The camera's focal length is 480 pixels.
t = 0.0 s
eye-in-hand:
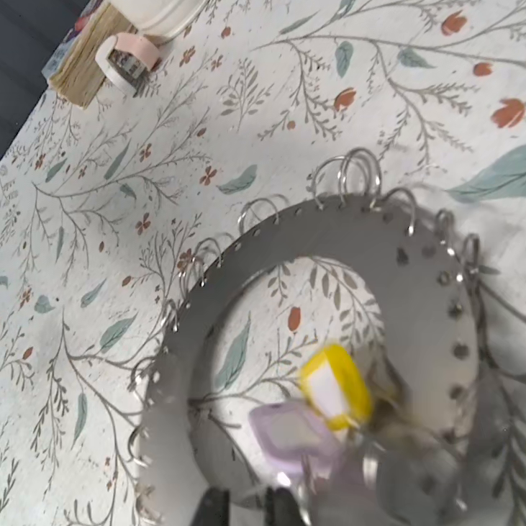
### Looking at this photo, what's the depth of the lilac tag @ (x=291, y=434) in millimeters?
148 millimetres

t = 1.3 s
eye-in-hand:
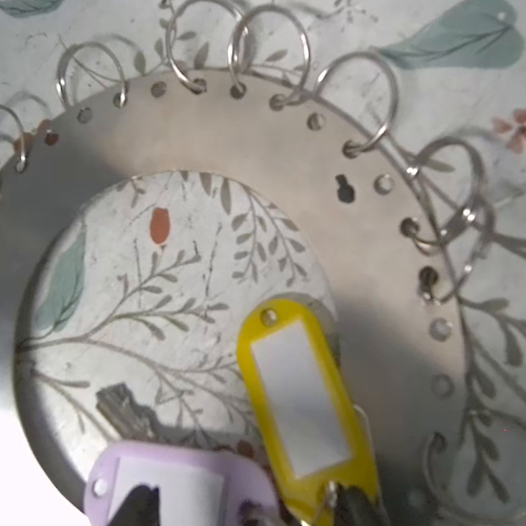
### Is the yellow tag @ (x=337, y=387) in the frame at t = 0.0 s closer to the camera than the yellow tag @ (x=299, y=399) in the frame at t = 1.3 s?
No

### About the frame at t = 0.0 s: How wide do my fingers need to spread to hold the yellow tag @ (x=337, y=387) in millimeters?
18 millimetres

